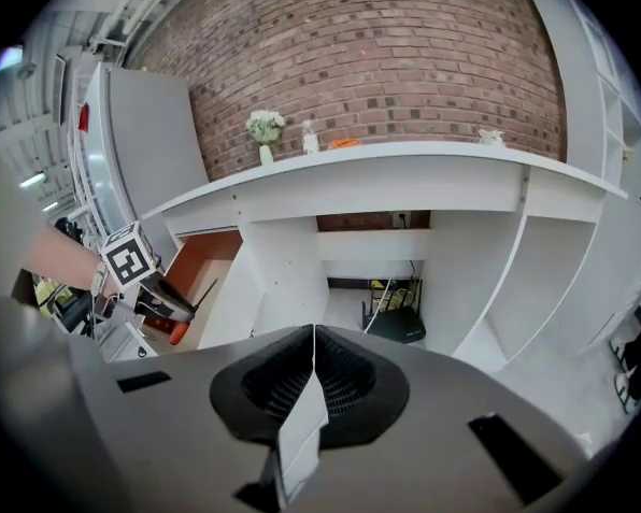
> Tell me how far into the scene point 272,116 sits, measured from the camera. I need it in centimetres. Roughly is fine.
That's 54 cm.
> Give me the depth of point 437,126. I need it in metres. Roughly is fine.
Estimated at 0.48 m.
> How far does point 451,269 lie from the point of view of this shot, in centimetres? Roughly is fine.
Around 44 cm.
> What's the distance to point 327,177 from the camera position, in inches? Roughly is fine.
It's 9 in away.
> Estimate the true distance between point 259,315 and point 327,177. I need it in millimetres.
About 341 mm apart.
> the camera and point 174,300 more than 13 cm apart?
yes
